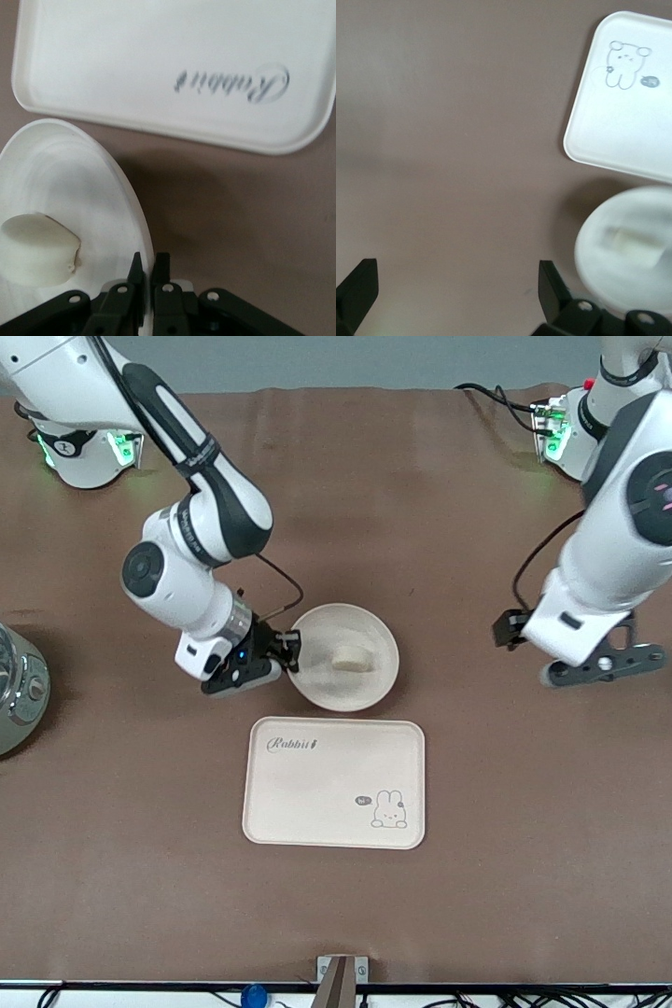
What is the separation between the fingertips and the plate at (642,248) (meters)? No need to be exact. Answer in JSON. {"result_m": 0.43}
